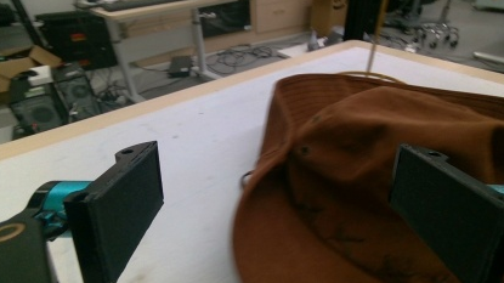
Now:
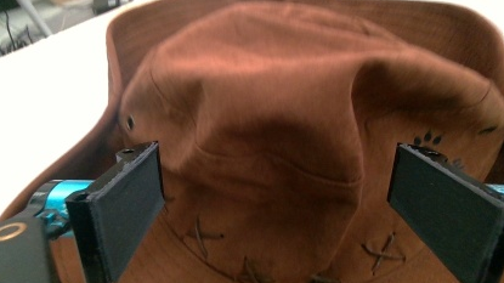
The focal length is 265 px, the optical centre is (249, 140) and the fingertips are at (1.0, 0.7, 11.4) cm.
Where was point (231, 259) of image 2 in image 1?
[372, 257]
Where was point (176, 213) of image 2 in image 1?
[325, 220]
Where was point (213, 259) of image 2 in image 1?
[355, 256]
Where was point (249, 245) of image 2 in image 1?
[389, 247]
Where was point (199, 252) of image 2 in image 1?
[343, 250]
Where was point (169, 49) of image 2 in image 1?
[345, 106]
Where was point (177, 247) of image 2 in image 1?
[321, 246]
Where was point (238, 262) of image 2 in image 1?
[379, 259]
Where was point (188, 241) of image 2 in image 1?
[331, 242]
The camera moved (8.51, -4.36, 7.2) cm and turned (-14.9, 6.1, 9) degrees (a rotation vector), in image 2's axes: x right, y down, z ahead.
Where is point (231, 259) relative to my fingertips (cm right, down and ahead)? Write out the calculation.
Match in image 1: (372, 257)
Lens distortion: small
Without the rotation = (372, 257) rotated by (14.9, -6.1, -9) degrees = (342, 163)
Disparity in x = 342 − 231 = 111 px
Pixels from centre = 342 − 249 = 93 px
Depth = (focal length × move right − pixels from centre × move ahead) ÷ disparity = (265 × 8.51 − 93 × 7.2) ÷ 111 = (2255.15 − 669.6) ÷ 111 = 1585.55 ÷ 111 = 14.3 cm
Right of the camera = (x − centre x) × depth ÷ focal length = (231 − 249) × 14.3 ÷ 265 = -1.0 cm
Down from the camera = (y − centre y) × depth ÷ focal length = (259 − 140) × 14.3 ÷ 265 = 6.4 cm
Offset = (right, down, depth) − fingertips = (-1.0, 6.4, 14.3) − (1.0, 0.7, 11.4) = (-2.0, 5.7, 2.9) cm
Is that point where the fingertips would close? no
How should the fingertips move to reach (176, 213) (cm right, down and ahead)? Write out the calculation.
Match in image 1: (325, 220)
Lens distortion: small
Without the rotation = (325, 220) rotated by (14.9, -6.1, -9) degrees = (299, 138)
Disparity in x = 299 − 176 = 123 px
Pixels from centre = 299 − 249 = 50 px
Depth = (focal length × move right − pixels from centre × move ahead) ÷ disparity = (265 × 8.51 − 50 × 7.2) ÷ 123 = (2255.15 − 360) ÷ 123 = 1895.15 ÷ 123 = 15.4 cm
Right of the camera = (x − centre x) × depth ÷ focal length = (176 − 249) × 15.4 ÷ 265 = -4.2 cm
Down from the camera = (y − centre y) × depth ÷ focal length = (213 − 140) × 15.4 ÷ 265 = 4.2 cm
Offset = (right, down, depth) − fingertips = (-4.2, 4.2, 15.4) − (1.0, 0.7, 11.4) = (-5.2, 3.5, 4.0) cm
Is that point where the fingertips would close? no
